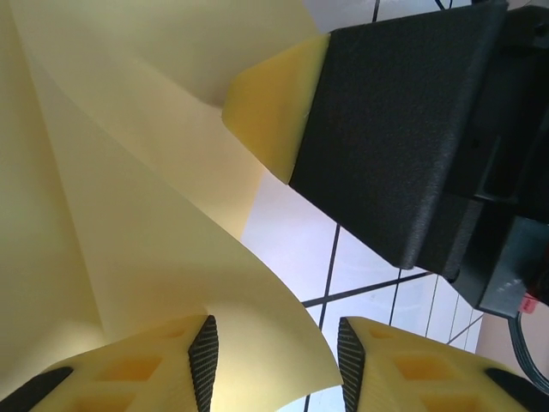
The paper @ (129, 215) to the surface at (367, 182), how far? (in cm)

6.6 cm

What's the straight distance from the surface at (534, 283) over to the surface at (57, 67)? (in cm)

13.0 cm

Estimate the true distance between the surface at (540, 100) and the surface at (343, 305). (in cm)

15.8 cm

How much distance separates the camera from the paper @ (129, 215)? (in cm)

9.6 cm

